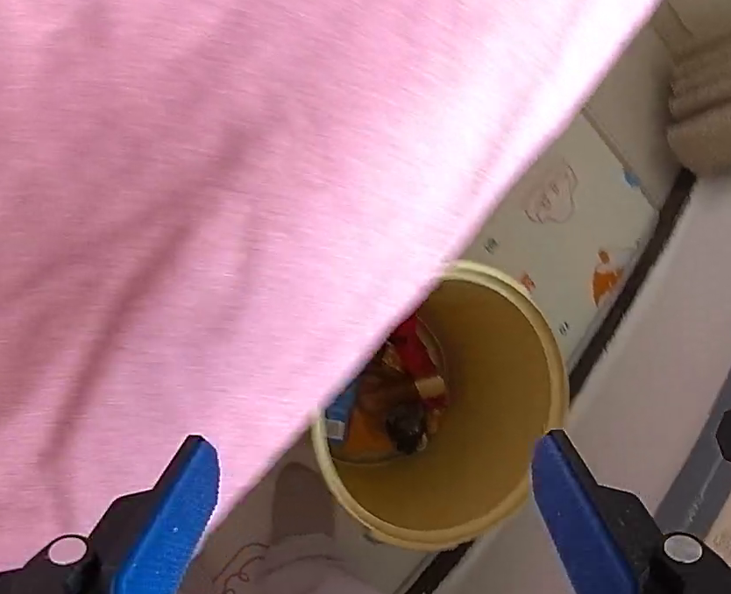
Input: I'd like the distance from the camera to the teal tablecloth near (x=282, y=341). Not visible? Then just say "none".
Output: none
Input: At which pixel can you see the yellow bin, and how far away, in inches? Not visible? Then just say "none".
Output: (x=493, y=491), 21.6 inches
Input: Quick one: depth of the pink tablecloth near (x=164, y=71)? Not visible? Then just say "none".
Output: 7.9 inches
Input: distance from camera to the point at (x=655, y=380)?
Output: 27.1 inches
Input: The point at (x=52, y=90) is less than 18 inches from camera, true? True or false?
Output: true
